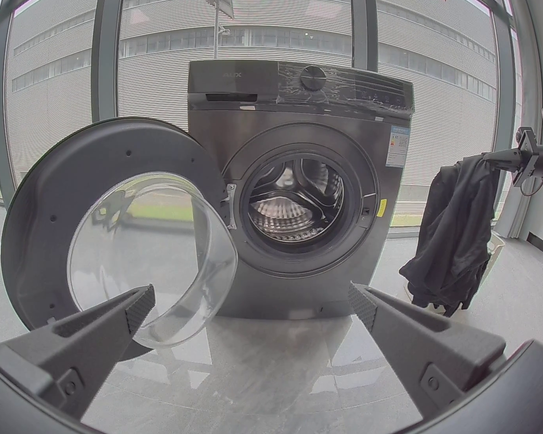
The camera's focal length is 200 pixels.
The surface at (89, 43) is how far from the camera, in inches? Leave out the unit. 24.6
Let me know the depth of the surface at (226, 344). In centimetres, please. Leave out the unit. 64.5
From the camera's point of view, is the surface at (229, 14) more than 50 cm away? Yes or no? yes
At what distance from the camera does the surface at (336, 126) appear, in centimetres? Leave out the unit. 45.4
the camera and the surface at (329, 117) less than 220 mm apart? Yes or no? no
